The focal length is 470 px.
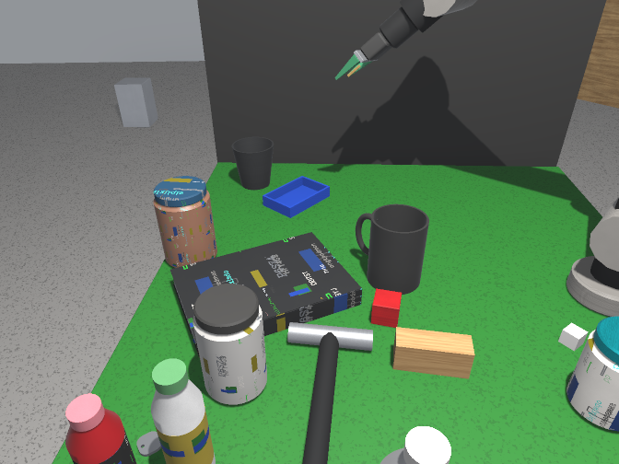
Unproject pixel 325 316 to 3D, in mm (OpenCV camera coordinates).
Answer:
(22, 121, 677)

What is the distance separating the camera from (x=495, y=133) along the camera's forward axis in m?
1.087

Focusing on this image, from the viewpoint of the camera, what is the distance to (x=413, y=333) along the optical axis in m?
0.591

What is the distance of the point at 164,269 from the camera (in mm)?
772

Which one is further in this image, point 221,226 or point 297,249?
point 221,226

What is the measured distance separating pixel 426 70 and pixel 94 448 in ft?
3.042

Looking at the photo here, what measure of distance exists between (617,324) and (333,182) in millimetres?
619

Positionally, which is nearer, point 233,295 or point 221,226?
point 233,295

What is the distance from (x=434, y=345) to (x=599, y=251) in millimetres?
273

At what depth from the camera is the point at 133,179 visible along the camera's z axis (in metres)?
2.563

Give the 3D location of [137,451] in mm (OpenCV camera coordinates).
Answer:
(-186, 238, 499)

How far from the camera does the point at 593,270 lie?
0.695 metres

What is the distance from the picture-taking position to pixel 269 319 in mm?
631

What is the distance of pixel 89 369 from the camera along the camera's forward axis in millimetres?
1438

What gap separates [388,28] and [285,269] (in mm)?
437

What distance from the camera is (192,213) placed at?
71.2 cm

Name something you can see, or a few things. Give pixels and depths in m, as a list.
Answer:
- jar [185, 220]: 0.714 m
- cube [386, 307]: 0.641 m
- bottle [180, 415]: 0.412 m
